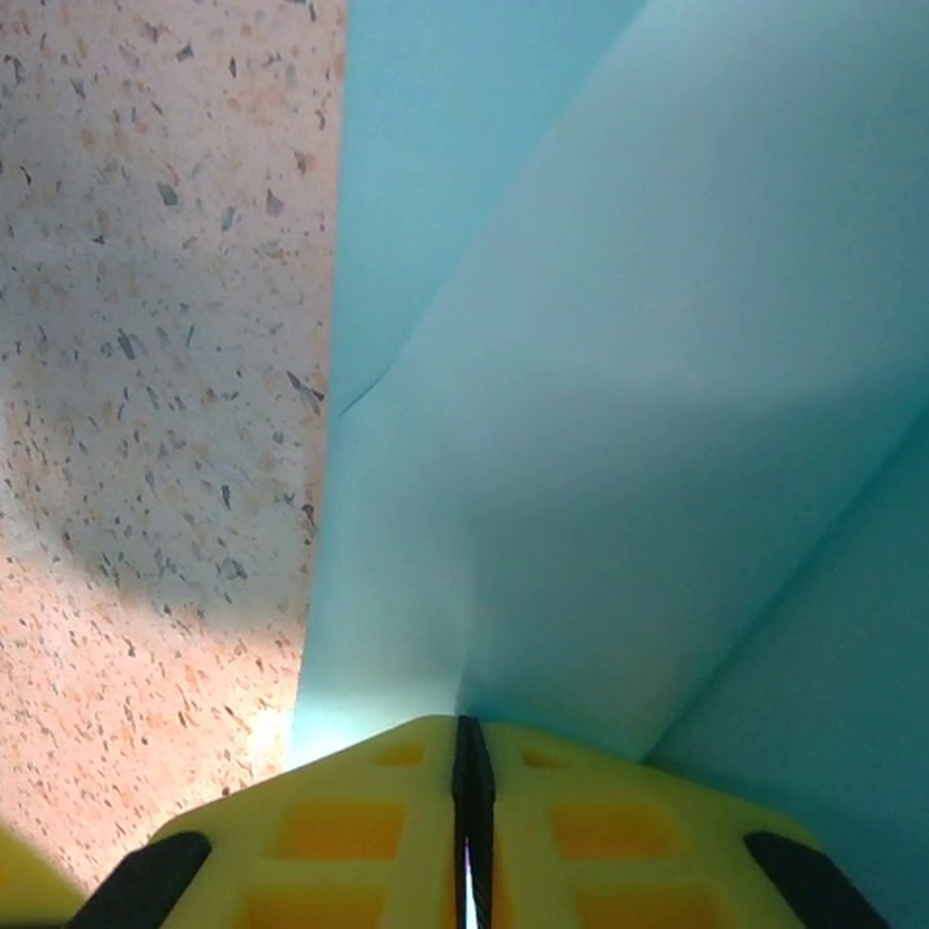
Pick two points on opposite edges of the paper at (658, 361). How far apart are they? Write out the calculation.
Real size ≈ 4.0 cm
Opposite edges: (485, 223), (842, 508)
Size in pixels = √((842 - 485)² + (508 - 223)²) = 457 px
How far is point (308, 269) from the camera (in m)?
0.09
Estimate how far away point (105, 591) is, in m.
0.14
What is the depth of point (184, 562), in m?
0.12
